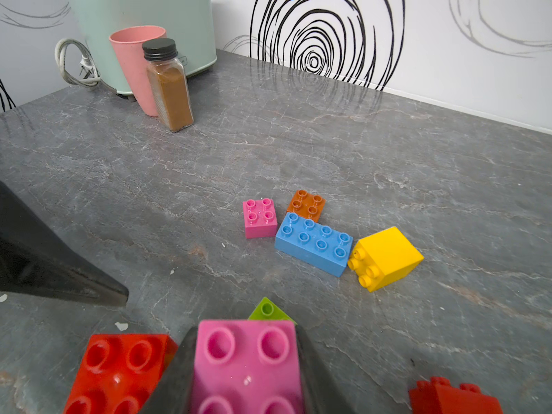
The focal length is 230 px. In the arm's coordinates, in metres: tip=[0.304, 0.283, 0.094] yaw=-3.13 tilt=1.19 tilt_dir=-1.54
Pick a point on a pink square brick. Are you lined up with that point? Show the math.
Pink square brick: pixel (246, 354)
Spot straight below the gripper: (246, 338)
Error right in the image: about 0.001 m
Error up in the image: about -0.011 m
Image right, in the arm's axes = (cos(yaw), sin(yaw)) = (cos(-3.13), sin(-3.13)) = (-1.000, -0.012)
Image up, in the arm's axes = (-sin(yaw), cos(yaw)) = (0.012, -1.000)
Move = error right * image right + error up * image up = 0.001 * (-1.000, -0.012) + (-0.011) * (0.012, -1.000) = (-0.001, 0.011) m
New position = tip + move = (0.304, 0.283) + (-0.001, 0.011) = (0.303, 0.294) m
Distance to move = sqrt((-0.001)^2 + 0.011^2) = 0.011 m
Lined up (within 0.02 m)? 0.011 < 0.02, so yes
